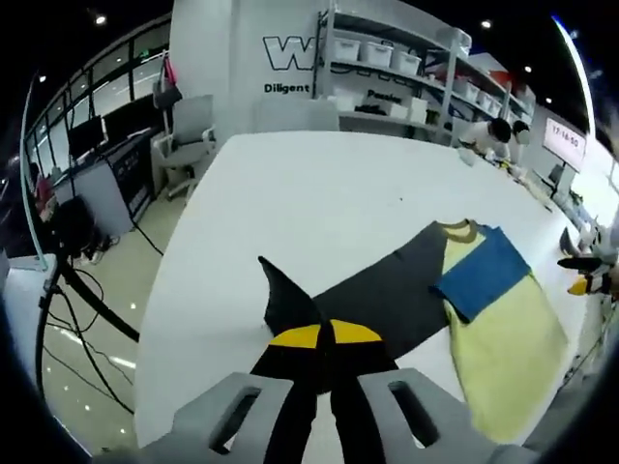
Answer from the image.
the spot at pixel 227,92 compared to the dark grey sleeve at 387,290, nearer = the dark grey sleeve at 387,290
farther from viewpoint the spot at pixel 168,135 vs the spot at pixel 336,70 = the spot at pixel 336,70
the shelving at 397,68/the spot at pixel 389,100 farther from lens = the spot at pixel 389,100
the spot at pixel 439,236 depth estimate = 0.34m
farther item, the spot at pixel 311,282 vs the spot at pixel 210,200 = the spot at pixel 210,200
